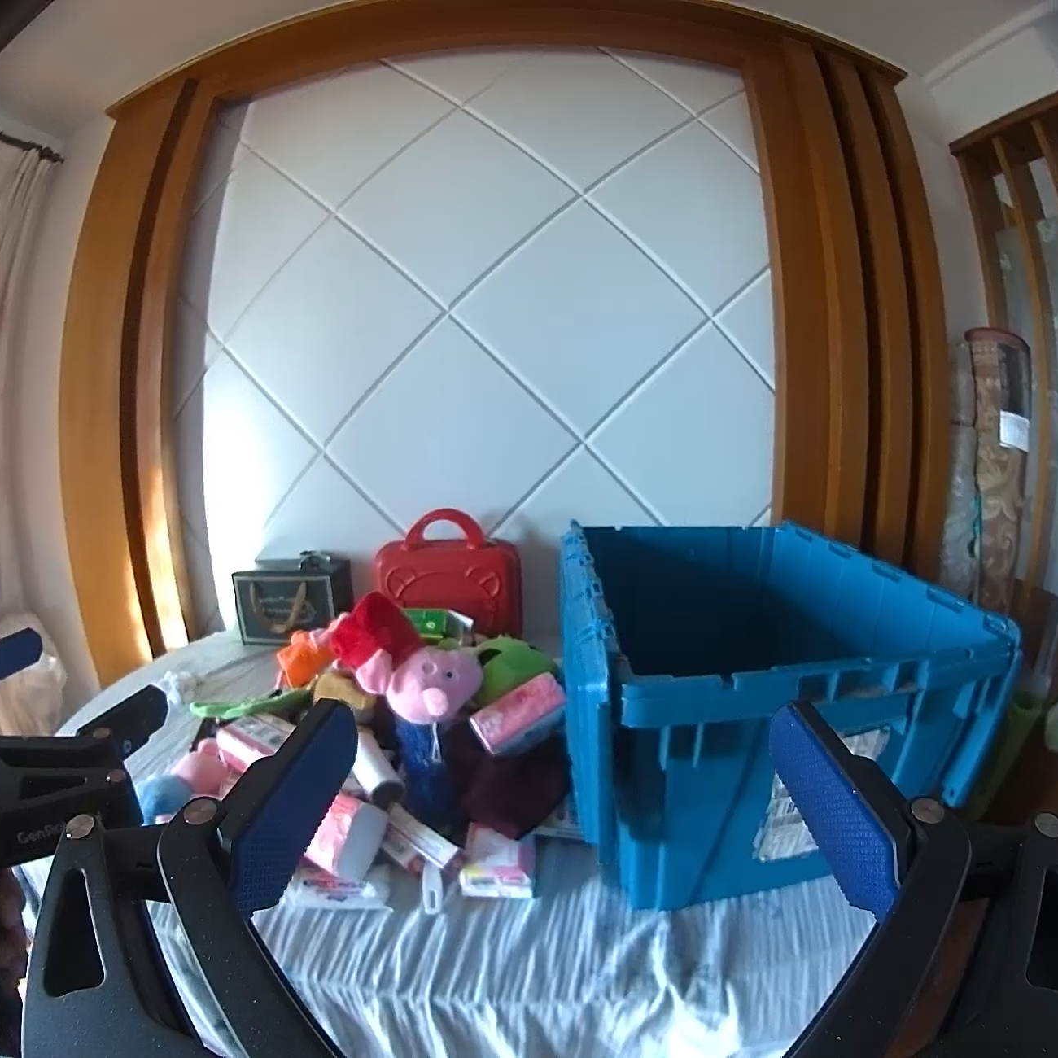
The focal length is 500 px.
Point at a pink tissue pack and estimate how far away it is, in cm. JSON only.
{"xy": [526, 714], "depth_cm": 57.7}
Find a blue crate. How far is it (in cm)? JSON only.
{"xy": [688, 633], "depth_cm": 87.8}
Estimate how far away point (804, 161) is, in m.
0.816
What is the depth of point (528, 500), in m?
1.093
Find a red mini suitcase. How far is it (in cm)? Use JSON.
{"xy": [472, 574], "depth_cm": 94.1}
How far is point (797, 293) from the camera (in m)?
0.902
